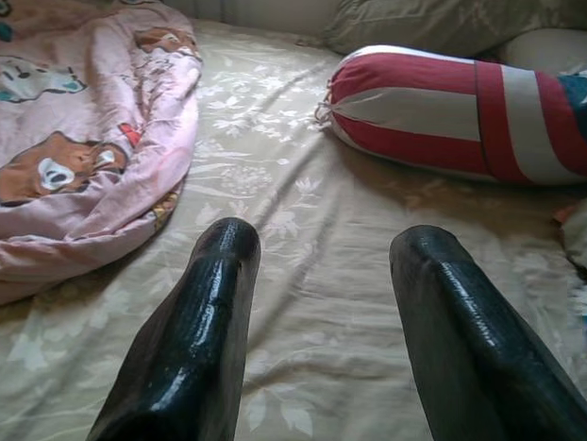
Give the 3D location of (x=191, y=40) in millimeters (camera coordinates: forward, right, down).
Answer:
(1018, -274, -480)

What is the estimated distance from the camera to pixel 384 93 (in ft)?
2.193

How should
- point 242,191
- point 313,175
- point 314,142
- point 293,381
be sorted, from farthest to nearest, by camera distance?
point 314,142, point 313,175, point 242,191, point 293,381

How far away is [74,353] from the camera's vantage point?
0.395 m

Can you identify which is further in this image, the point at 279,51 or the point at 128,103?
the point at 279,51

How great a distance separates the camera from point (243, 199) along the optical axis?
61.7cm

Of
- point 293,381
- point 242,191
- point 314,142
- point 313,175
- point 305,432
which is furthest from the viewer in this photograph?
point 314,142

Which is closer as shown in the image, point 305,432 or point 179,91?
point 305,432

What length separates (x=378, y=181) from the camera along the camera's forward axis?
0.712 m

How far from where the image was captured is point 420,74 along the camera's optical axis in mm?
662

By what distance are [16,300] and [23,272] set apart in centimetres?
3.7

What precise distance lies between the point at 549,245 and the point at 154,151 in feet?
2.194

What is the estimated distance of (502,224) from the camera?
0.664m

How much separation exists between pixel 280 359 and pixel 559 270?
0.475 metres

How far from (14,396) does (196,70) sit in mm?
732

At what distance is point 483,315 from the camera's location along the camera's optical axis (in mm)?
63

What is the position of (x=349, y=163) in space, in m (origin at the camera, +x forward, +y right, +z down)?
(0.743, 0.109, -0.109)

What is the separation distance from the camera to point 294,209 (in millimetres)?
620

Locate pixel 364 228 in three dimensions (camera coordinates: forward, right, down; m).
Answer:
(0.611, 0.114, 0.013)

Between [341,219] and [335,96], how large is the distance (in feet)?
0.879

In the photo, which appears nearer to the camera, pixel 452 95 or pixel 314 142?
pixel 452 95

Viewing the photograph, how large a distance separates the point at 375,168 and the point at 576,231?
13.76 inches

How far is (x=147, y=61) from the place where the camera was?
33.72 inches
